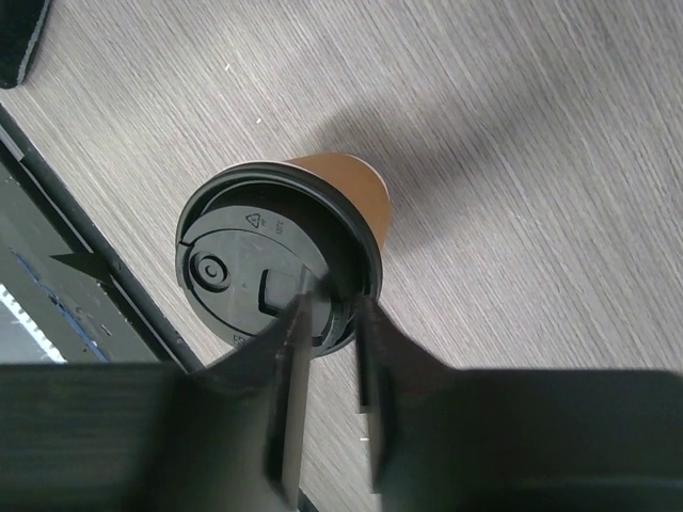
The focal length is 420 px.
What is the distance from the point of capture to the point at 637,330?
0.770 ft

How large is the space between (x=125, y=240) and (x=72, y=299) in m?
0.100

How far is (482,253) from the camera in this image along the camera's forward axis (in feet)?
0.801

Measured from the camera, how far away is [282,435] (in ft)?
0.242

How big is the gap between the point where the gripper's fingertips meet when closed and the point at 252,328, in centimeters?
4.2

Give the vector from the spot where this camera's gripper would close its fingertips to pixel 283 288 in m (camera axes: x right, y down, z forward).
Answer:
(-0.020, -0.005, 0.011)

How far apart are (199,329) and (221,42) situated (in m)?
0.214

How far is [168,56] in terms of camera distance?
0.829 ft

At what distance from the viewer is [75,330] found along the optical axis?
385 millimetres

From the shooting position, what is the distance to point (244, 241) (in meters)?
0.154

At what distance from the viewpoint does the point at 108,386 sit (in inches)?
1.32

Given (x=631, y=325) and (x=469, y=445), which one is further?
(x=631, y=325)

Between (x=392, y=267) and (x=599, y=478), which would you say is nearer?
(x=599, y=478)

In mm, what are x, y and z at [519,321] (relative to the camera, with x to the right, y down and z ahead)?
(108, 40, 254)

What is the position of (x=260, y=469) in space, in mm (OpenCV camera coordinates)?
(-13, 34, 65)

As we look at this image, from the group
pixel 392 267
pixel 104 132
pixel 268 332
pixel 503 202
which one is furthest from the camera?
pixel 104 132

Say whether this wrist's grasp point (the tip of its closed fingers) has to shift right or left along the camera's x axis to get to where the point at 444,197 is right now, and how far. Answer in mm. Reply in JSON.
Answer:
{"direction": "right", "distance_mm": 60}

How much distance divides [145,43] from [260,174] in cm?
16.7

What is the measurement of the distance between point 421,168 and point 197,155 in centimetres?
14.6

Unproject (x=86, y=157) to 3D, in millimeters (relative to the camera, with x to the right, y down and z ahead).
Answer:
(-187, -72, 303)

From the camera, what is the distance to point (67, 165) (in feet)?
1.021

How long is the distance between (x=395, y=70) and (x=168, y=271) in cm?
22.3

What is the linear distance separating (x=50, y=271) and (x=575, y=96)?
1.355ft

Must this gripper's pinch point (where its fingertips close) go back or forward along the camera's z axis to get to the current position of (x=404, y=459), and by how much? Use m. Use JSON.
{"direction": "back", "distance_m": 0.091}

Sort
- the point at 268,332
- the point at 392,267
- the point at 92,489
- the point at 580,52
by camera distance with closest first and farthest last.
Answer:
the point at 92,489 → the point at 268,332 → the point at 580,52 → the point at 392,267

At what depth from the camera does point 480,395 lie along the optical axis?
0.109ft

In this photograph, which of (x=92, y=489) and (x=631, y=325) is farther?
(x=631, y=325)
